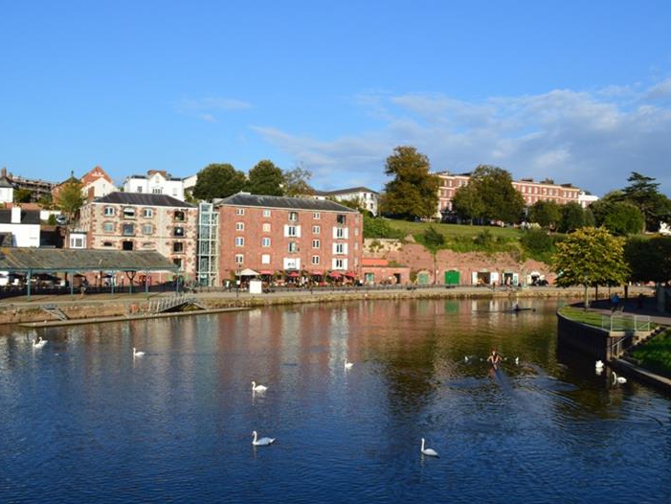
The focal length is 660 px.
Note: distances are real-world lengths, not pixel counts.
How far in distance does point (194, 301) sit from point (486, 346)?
36643 millimetres

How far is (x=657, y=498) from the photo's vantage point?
22242mm

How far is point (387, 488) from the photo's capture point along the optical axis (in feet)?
75.1

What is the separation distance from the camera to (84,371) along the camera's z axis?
4095cm

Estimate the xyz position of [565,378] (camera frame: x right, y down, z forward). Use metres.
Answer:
(14.29, 7.83, 41.15)

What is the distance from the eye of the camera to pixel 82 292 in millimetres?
75518

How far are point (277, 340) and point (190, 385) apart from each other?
58.3 feet

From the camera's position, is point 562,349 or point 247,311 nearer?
point 562,349

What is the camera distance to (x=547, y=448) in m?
27.2

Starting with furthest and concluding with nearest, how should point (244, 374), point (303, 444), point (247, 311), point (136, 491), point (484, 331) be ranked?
point (247, 311) → point (484, 331) → point (244, 374) → point (303, 444) → point (136, 491)

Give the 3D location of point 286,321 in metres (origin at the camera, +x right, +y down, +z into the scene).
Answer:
(-5.10, 7.25, 69.07)

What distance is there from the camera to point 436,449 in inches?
1057

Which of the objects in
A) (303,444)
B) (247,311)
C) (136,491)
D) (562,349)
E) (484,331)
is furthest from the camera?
(247,311)

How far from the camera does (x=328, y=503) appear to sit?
21.5m

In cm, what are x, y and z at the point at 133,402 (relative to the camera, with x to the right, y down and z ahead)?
(-1021, 762, 3344)

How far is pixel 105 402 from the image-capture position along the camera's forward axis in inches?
1315

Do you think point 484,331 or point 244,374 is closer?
point 244,374

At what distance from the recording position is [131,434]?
92.9ft

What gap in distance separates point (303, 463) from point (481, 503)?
6913 mm

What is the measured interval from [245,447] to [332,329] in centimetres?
3701

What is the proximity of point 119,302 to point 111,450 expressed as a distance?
147ft

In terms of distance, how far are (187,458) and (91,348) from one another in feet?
88.0

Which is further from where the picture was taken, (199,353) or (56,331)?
(56,331)
